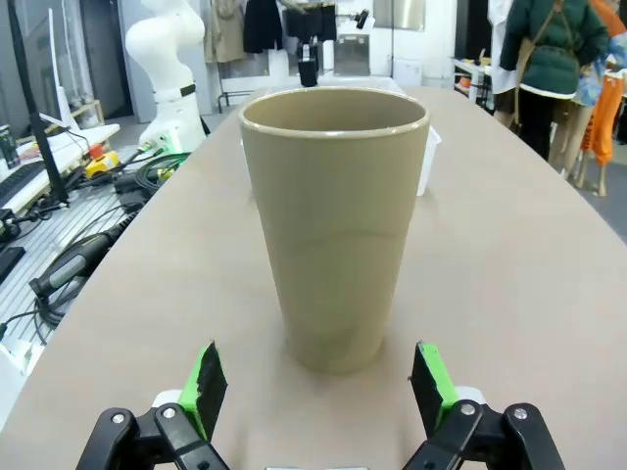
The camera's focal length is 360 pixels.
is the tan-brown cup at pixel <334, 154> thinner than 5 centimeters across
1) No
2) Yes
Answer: 1
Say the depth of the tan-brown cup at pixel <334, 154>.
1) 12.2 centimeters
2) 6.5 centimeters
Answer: 1
